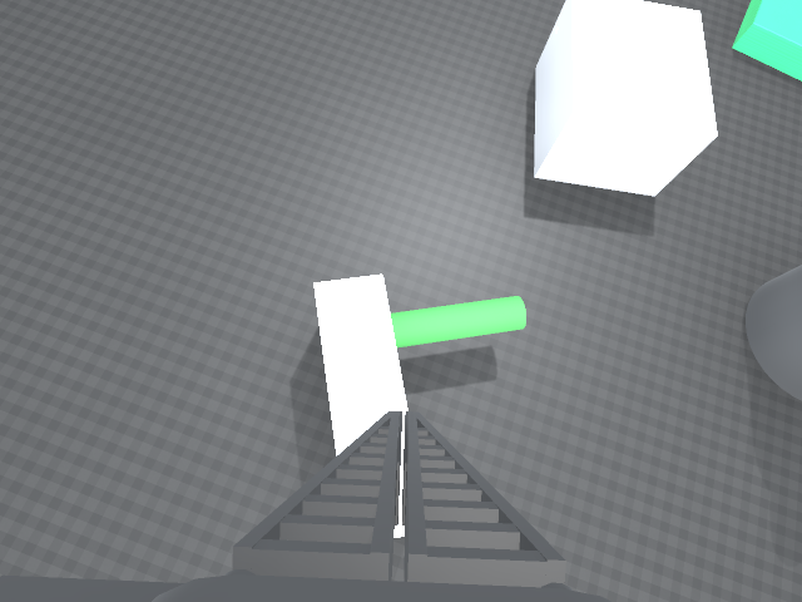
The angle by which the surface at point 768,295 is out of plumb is 1°.
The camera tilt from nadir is 21°.
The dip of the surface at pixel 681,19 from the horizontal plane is 0°.
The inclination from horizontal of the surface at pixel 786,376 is 90°.
